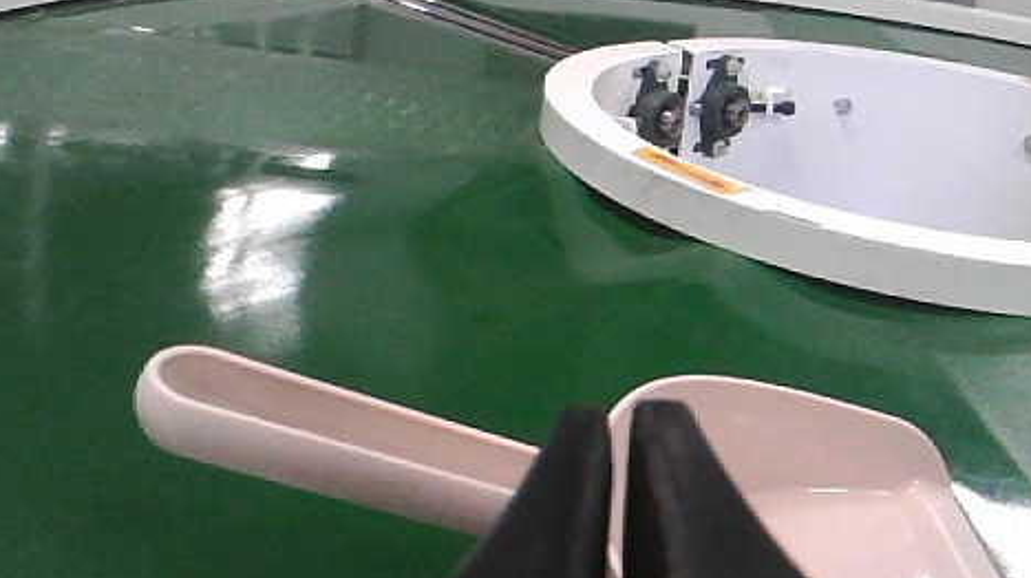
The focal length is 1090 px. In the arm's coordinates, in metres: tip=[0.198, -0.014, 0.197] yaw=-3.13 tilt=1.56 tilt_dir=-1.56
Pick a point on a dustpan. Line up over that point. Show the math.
Dustpan: at (875, 519)
Where the gripper would land: below the image
Gap right in the image ~ 0.121 m
Gap up in the image ~ 0.240 m
Image right, in the arm's axes = (cos(yaw), sin(yaw)) = (cos(-3.13), sin(-3.13)) = (-1.000, -0.012)
Image up, in the arm's axes = (-sin(yaw), cos(yaw)) = (0.012, -1.000)
Move = gap right * image right + gap up * image up = 0.121 * (-1.000, -0.012) + 0.240 * (0.012, -1.000) = (-0.118, -0.241) m
New position = tip + move = (0.198, -0.014) + (-0.118, -0.241) = (0.080, -0.255) m
Length of the move = sqrt((-0.118)**2 + (-0.241)**2) = 0.268 m
Lined up to begin with (within 0.02 m)? 0.268 >= 0.02, so no
